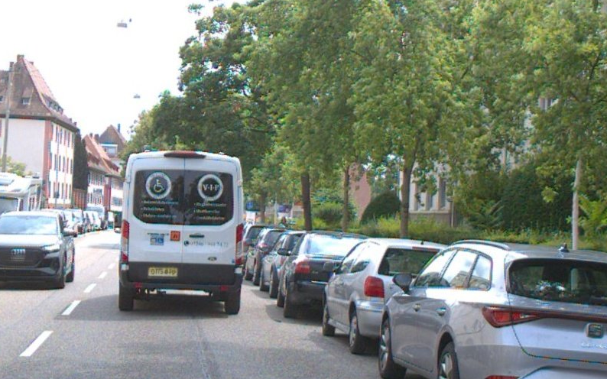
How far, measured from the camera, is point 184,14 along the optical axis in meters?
62.7

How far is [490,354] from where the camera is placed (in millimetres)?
9628

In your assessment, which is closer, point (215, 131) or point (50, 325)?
point (50, 325)

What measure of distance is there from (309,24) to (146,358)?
25839 millimetres

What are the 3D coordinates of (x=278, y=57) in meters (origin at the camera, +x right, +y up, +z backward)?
(-0.76, 3.81, -37.53)

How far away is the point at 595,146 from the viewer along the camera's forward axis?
70.5 feet

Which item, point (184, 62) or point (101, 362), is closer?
point (101, 362)

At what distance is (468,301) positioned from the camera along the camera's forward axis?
10323mm

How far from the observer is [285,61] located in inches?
1502

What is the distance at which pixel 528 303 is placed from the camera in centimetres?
949

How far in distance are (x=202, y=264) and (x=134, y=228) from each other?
119 cm

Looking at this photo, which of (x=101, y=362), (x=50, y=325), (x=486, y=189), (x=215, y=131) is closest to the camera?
(x=101, y=362)

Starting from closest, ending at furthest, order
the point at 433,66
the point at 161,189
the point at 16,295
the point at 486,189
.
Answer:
the point at 161,189
the point at 16,295
the point at 433,66
the point at 486,189

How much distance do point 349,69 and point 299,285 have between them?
21.1 metres

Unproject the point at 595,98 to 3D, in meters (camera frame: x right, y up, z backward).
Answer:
(5.24, 1.56, -22.86)

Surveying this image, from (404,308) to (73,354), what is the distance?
3.82 m

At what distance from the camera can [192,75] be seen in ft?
197

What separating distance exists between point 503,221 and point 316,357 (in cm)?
1983

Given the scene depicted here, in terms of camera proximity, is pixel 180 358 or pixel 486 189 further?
pixel 486 189

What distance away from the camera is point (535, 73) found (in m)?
23.2

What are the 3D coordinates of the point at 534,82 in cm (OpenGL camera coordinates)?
(416, 183, -2280)

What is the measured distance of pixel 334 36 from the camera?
1472 inches

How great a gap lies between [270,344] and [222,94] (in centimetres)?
4594
